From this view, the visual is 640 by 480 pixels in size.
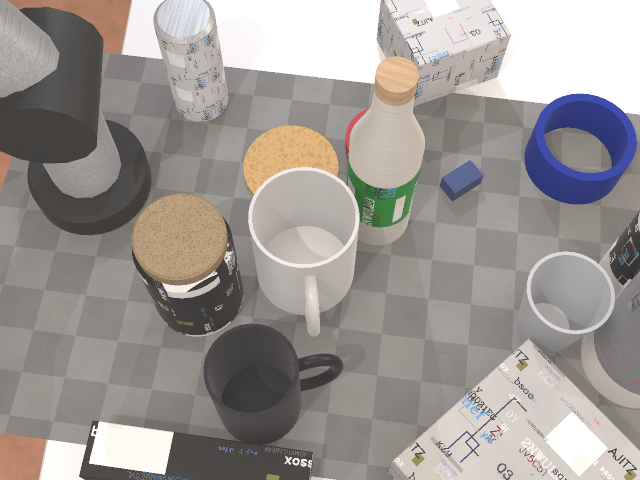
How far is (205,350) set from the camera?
2.544ft

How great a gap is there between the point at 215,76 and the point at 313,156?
0.393 feet

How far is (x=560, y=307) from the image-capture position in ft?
2.576

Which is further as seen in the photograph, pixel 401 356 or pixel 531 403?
pixel 401 356

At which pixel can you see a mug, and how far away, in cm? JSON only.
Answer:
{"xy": [304, 234], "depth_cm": 81.6}

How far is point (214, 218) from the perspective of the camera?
0.676m

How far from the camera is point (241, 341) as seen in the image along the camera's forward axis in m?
0.698

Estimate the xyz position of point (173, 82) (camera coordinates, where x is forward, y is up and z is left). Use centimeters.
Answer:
(81.3, 14.5, 13.5)

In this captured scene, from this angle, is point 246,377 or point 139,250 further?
point 246,377

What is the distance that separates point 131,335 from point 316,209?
198 millimetres

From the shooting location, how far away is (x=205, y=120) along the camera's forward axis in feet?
2.829

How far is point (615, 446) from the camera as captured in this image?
0.684 m

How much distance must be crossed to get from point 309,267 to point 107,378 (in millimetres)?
216

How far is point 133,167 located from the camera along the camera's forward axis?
80.9 centimetres

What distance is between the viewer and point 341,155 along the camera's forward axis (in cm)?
85.4

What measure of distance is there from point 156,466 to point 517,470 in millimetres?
280

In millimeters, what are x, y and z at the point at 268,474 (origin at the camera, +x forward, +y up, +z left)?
(694, -184, 40)
